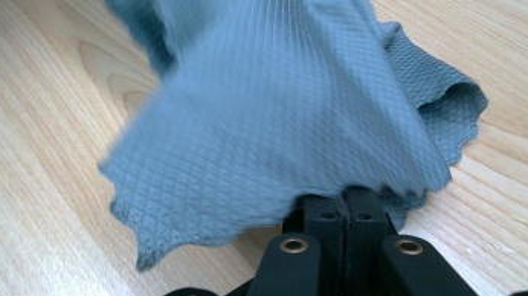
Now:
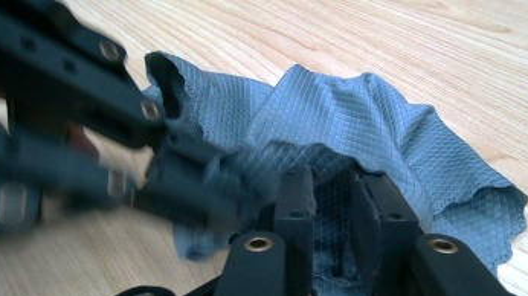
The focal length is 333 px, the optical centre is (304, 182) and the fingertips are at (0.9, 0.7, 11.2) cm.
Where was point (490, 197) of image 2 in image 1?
[454, 96]
